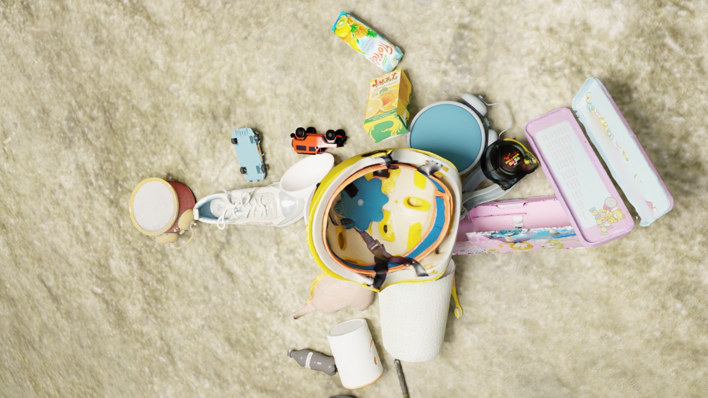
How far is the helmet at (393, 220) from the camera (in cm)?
75.9
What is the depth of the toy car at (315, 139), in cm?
91.3
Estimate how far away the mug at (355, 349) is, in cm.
96.1
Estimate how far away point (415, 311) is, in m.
0.805
